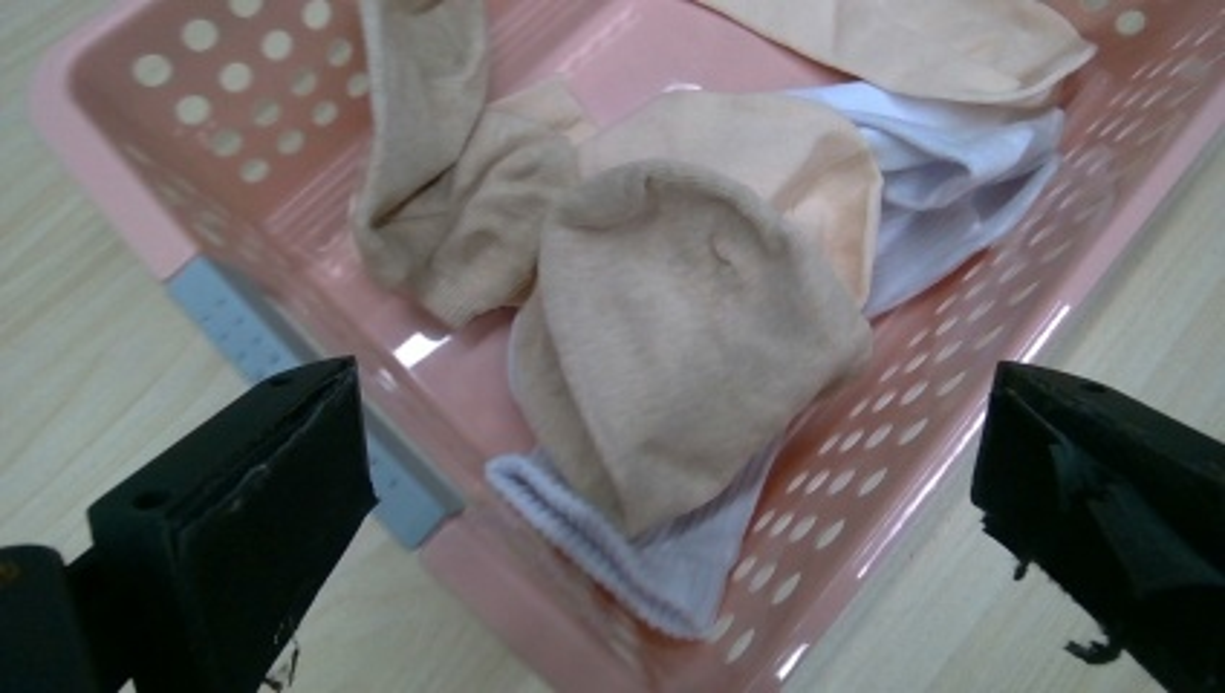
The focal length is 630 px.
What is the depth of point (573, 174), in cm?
20.3
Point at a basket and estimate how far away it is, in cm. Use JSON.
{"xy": [200, 114], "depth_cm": 17.7}
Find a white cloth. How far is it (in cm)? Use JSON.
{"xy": [966, 157], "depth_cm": 18.2}
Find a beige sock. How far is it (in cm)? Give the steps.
Position in the image: (691, 324)
Opposite edges: (537, 438), (781, 218)
Size in pixels = √((781 - 537)² + (438 - 218)²) = 329 px
True size ≈ 9.1 cm
Distance = focal length · true size / size in pixels = 630 · 9.1 / 329 = 17.4 cm
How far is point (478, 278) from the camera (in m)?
0.203
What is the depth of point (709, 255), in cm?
17.0
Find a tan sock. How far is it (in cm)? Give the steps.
Position in the image: (767, 137)
Opposite edges: (640, 110), (878, 222)
Size in pixels = √((878 - 640)² + (222 - 110)²) = 263 px
True size ≈ 8.4 cm
Distance = focal length · true size / size in pixels = 630 · 8.4 / 263 = 20.1 cm
